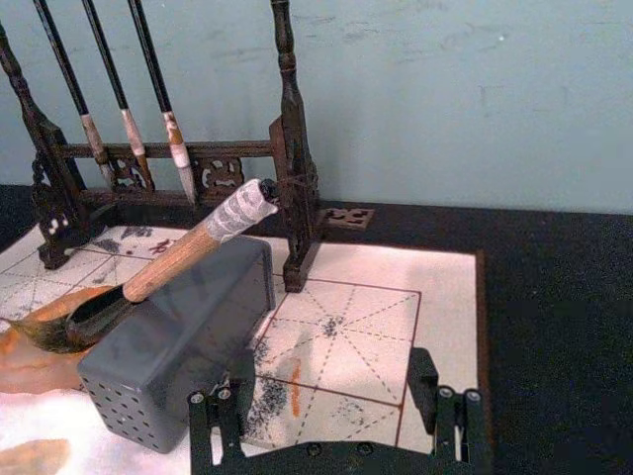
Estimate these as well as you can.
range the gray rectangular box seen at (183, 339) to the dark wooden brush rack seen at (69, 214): 0.27 meters
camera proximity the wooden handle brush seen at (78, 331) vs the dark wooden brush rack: The wooden handle brush
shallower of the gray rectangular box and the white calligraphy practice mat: The gray rectangular box
